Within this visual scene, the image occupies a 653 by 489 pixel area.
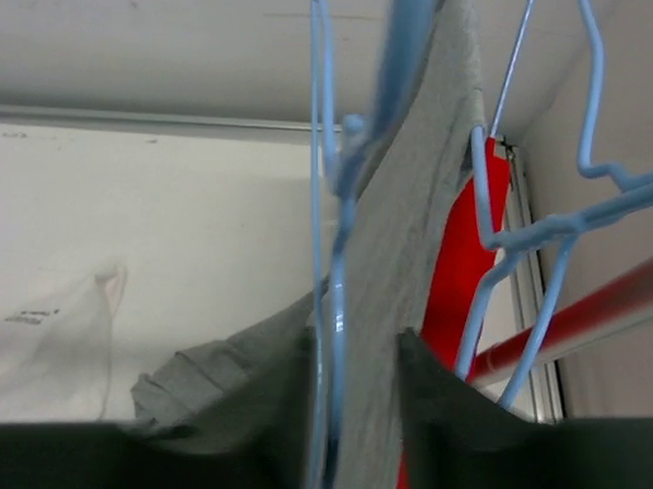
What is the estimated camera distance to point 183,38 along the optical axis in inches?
22.16

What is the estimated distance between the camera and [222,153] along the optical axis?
24.69 inches

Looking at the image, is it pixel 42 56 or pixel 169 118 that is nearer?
pixel 42 56

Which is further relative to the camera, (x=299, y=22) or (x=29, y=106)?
(x=29, y=106)

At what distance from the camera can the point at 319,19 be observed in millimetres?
531

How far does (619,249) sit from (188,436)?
58.1 centimetres

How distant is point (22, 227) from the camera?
0.567 m

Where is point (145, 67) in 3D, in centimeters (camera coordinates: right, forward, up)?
(-21.1, 60.1, 20.6)

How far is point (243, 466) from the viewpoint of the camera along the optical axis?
6.0 centimetres

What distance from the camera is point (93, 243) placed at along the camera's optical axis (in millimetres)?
569

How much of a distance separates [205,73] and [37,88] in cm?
20.9

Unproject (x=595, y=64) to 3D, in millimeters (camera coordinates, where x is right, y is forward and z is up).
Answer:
(315, 568, 212)

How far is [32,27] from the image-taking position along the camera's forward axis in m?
0.548

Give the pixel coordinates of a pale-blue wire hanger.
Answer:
[337,309]

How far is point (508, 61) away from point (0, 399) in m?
0.662

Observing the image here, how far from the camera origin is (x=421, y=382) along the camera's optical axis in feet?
0.317

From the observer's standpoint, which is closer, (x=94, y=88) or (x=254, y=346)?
(x=254, y=346)

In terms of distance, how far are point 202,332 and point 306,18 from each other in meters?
0.353
